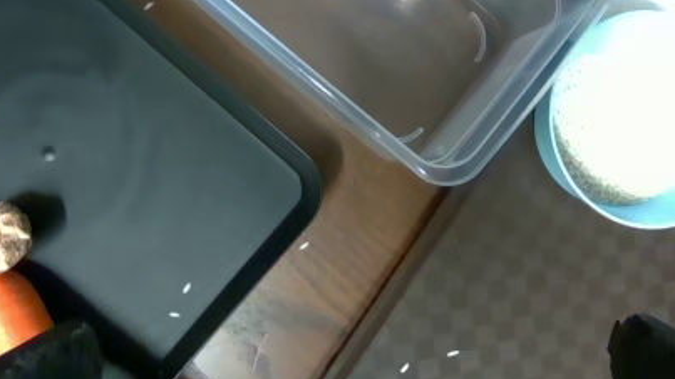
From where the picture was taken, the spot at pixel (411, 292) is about 32.3 centimeters away.
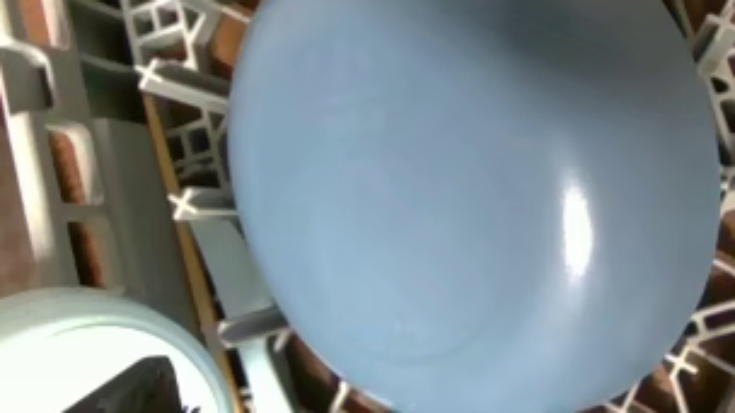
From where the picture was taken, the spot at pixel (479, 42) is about 22.3 centimeters away.
